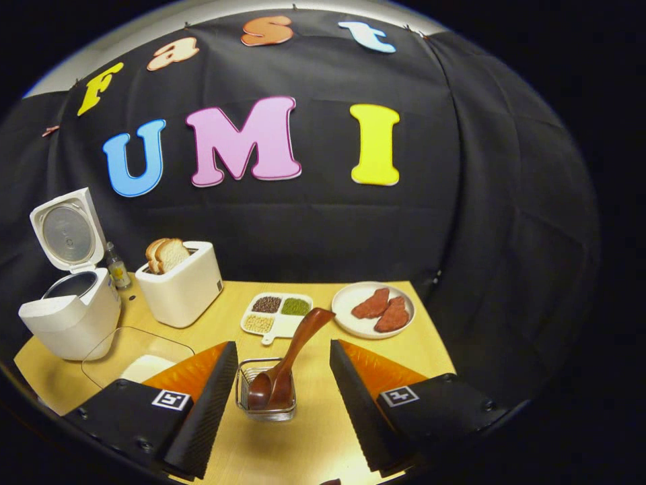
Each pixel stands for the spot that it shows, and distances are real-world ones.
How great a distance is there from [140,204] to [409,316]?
0.94m

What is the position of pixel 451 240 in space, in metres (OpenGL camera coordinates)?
(0.518, 0.011, -0.749)

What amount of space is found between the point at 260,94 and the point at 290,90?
9.3 centimetres

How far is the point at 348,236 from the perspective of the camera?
0.71 m

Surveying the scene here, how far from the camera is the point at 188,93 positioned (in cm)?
45.5

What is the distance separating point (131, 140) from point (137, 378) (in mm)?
869

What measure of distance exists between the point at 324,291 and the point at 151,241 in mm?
679

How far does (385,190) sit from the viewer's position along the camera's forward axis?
2.168 feet

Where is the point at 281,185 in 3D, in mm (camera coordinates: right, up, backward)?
(-120, 196, -624)

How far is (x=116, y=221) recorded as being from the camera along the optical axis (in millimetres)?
555

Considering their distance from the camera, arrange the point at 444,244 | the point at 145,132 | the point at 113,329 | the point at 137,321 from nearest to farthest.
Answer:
the point at 113,329 < the point at 137,321 < the point at 145,132 < the point at 444,244

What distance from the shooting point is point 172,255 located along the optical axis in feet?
1.32

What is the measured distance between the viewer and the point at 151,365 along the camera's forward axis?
0.25 m

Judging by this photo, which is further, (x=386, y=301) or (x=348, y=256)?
(x=348, y=256)

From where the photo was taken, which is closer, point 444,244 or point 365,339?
point 365,339

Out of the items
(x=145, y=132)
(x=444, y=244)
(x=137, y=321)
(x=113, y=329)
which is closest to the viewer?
(x=113, y=329)

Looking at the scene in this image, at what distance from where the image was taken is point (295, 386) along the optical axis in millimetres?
282

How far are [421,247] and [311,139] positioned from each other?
1.858 ft

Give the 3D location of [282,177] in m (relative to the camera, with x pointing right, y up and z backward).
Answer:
(-0.114, 0.222, -0.616)

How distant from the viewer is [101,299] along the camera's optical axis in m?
0.28

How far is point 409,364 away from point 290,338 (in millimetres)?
250

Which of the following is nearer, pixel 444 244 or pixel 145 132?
pixel 145 132

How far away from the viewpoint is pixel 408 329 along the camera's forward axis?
41.3 cm
